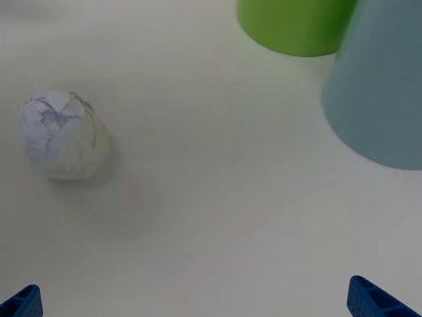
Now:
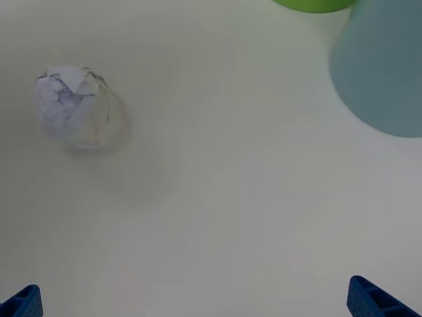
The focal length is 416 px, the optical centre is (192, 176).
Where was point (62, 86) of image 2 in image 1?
[47, 107]
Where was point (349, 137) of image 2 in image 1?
[348, 170]
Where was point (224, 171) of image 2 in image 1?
[217, 204]
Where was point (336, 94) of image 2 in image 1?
[331, 129]
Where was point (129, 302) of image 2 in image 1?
out of view
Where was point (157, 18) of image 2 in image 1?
[149, 61]
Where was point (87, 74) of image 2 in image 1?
[74, 98]
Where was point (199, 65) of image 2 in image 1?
[190, 103]
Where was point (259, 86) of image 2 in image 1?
[252, 122]
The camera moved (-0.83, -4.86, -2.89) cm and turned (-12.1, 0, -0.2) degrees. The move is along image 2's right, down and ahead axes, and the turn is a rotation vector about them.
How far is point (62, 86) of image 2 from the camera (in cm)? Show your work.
Match in image 1: (47, 107)
Lens distortion: small
Without the rotation = (47, 107) rotated by (12.1, 0, 0.2) degrees = (39, 11)
Disparity in y = 11 - 86 = -75 px
Pixels from centre = 11 - 176 = -165 px
Depth = (focal length × move down - pixels from centre × move ahead) / disparity = (416 × (-4.86) - (-165) × (-2.89)) / (-75) = (-2021.76 - 476.85) / (-75) = -2498.61 / (-75) = 33.3 cm
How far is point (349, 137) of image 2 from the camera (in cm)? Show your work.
Match in image 1: (348, 170)
Lens distortion: small
Without the rotation = (348, 170) rotated by (12.1, 0, 0.2) degrees = (352, 81)
Disparity in y = 81 - 137 = -56 px
Pixels from centre = 81 - 176 = -95 px
Depth = (focal length × move down - pixels from centre × move ahead) / disparity = (416 × (-4.86) - (-95) × (-2.89)) / (-56) = (-2021.76 - 274.55) / (-56) = -2296.31 / (-56) = 41.0 cm
